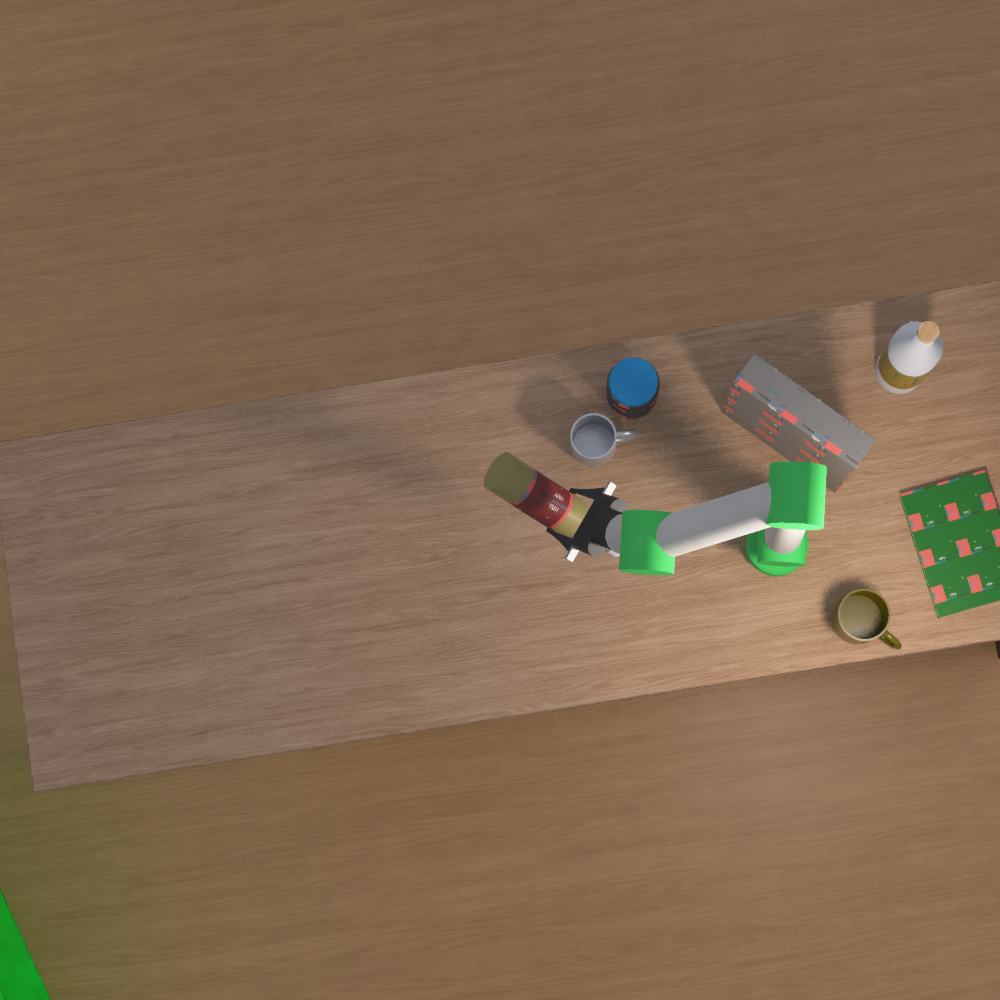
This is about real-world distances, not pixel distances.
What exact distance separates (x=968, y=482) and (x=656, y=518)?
747 mm

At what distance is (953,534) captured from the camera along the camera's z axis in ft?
10.825

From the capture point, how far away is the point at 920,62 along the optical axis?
430.8 cm

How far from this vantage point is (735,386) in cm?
310.3

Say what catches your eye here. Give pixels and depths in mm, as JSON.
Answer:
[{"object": "mug", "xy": [597, 439], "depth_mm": 3356}]

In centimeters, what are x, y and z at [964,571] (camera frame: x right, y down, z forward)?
(71.5, 11.0, 329.2)

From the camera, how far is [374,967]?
413.8 cm

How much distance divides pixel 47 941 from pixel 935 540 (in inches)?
76.92

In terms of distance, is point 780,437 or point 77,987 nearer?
point 780,437

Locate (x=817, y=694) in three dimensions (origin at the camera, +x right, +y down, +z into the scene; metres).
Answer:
(0.618, 0.378, 4.163)

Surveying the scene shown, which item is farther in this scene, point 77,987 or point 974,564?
point 77,987

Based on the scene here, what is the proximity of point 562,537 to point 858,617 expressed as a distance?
1.887 feet

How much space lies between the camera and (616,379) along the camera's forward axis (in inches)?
128.09

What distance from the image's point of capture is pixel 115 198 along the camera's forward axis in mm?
4352

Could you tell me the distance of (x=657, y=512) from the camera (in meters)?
2.777

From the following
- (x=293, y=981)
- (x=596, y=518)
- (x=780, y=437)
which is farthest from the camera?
(x=293, y=981)

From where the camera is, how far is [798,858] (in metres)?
4.126

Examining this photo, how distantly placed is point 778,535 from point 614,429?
403 mm
